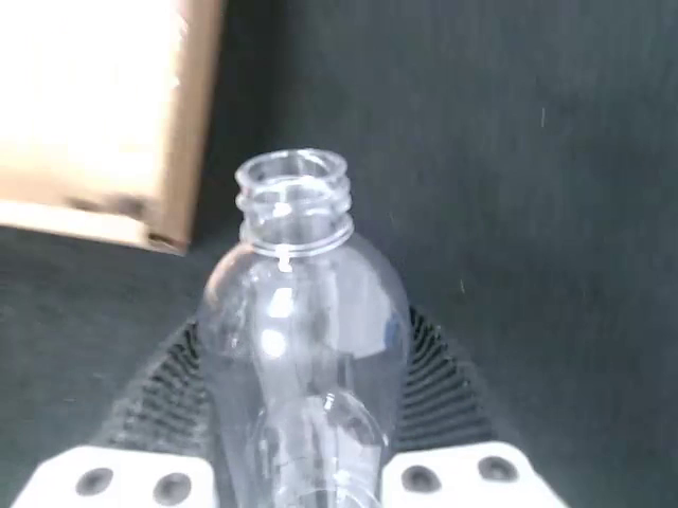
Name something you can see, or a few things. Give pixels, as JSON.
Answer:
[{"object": "clear bottle", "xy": [301, 296]}]

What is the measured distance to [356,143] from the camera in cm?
19.4

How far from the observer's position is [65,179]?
0.185 metres

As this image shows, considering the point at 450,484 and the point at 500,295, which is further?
the point at 500,295

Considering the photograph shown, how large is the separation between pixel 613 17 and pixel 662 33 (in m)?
0.023

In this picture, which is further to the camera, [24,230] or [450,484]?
[24,230]

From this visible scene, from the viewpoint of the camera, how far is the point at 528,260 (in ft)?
0.643

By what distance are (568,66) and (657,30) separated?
4.3 cm

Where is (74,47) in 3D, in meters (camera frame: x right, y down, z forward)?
(-0.100, -0.079, 0.188)

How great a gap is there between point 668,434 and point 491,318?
88 mm

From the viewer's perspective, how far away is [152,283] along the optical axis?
0.612ft

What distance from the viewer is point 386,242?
0.635 ft

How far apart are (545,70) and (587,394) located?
0.133 metres

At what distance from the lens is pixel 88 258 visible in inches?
7.30

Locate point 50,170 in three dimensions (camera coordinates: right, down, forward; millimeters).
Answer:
(-108, -30, 185)

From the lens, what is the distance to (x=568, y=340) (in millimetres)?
195

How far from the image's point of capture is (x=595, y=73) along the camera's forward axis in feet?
0.657
